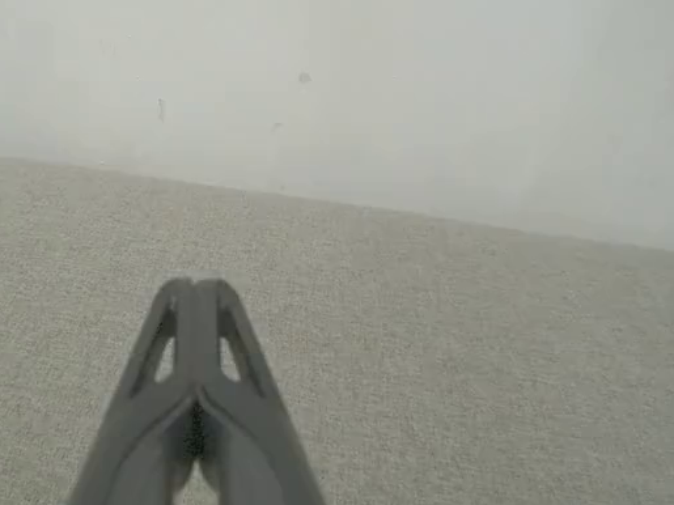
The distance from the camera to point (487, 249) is 458 mm.
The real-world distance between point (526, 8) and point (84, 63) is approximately 370 mm.
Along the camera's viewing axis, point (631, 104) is 586 mm out.
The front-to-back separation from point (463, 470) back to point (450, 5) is 238 mm.
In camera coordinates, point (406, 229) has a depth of 458 mm.
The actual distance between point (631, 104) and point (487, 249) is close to 227 mm.
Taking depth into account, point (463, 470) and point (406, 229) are 200 mm apart.
